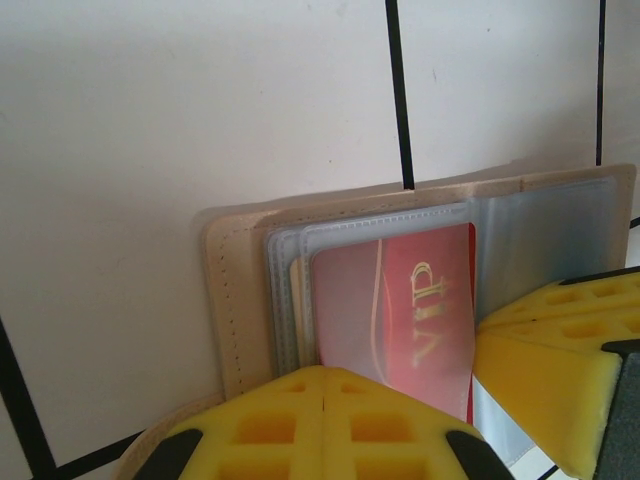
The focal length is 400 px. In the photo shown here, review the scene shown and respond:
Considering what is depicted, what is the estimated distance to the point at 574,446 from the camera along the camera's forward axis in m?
0.092

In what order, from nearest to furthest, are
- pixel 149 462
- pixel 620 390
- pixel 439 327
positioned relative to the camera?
pixel 149 462
pixel 620 390
pixel 439 327

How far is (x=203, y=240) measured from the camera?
8.5 centimetres

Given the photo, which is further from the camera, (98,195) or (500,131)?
(500,131)

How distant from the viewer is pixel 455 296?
114mm

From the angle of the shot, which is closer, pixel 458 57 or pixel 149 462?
pixel 149 462

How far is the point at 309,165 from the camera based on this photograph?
0.314 feet

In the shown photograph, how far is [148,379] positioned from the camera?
0.085 m

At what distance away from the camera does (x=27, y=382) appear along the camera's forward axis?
74 millimetres

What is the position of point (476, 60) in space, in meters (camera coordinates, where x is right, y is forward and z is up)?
(0.047, 0.117, 0.054)

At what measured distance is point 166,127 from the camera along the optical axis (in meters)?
0.079

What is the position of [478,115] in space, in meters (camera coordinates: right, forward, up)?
(0.049, 0.121, 0.039)

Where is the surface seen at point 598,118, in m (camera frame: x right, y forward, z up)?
(0.110, 0.153, 0.048)

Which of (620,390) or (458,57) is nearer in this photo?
(620,390)

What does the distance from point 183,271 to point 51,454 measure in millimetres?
44

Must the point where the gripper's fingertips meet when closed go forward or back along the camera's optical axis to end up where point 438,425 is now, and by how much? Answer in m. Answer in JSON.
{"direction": "back", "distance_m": 0.029}

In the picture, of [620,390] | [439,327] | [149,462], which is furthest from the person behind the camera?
[439,327]

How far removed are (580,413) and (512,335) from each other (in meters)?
0.025

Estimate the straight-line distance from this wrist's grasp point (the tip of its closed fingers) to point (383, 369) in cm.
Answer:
2.0

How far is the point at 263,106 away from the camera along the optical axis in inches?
3.47

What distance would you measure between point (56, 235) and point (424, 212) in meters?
0.085

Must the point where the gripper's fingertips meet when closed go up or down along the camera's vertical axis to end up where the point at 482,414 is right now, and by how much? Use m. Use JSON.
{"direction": "down", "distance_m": 0.023}

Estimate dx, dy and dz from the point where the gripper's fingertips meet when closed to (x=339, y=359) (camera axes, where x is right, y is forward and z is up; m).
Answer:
(0.004, 0.005, 0.005)

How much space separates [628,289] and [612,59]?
0.095 metres

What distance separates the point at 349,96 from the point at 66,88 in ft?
0.199

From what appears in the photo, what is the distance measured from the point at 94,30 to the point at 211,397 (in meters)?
0.079

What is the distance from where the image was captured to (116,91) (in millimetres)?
74
